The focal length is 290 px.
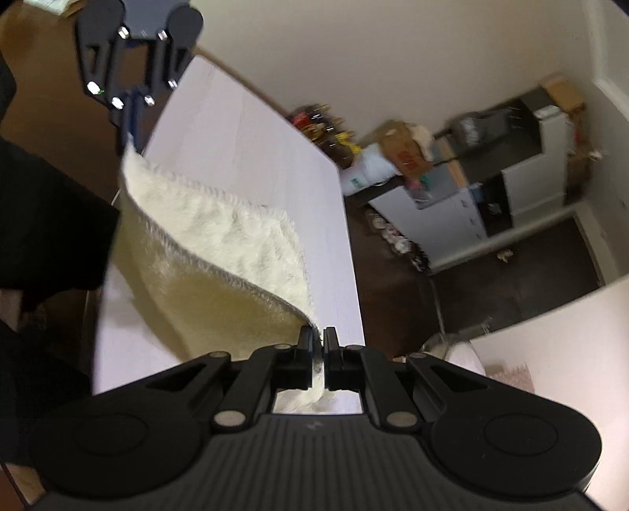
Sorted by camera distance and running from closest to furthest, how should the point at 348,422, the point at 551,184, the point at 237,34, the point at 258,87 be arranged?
the point at 348,422
the point at 237,34
the point at 258,87
the point at 551,184

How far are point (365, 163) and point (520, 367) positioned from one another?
168.7 centimetres

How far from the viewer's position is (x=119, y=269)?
0.172 meters

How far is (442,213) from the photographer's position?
2.420 metres

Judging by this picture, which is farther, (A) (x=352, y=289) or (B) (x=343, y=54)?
(B) (x=343, y=54)

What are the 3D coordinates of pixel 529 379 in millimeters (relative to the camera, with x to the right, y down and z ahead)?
(1199, 623, 1225)

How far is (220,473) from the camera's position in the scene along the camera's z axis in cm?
3.9

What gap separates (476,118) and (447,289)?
200.0 centimetres

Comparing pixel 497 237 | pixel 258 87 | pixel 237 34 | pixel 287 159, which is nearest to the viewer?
pixel 287 159

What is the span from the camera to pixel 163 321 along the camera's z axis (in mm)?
186

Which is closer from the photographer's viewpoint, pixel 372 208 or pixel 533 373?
pixel 533 373

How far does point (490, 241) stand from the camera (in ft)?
9.602

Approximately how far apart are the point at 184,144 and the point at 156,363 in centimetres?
21.1

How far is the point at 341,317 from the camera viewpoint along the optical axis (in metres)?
0.379

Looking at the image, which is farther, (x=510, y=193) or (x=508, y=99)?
(x=510, y=193)

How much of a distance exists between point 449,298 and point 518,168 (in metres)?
1.688

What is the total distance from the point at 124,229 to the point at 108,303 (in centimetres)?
5.8

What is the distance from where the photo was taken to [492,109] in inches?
68.47

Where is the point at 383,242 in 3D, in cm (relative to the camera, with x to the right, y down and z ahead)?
(59.5, -22.0, 251.8)

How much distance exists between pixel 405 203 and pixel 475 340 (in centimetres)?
122.1

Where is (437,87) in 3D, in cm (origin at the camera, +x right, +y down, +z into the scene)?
(83.8, -123.5, 160.4)

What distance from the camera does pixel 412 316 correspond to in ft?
8.258

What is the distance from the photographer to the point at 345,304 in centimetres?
40.1
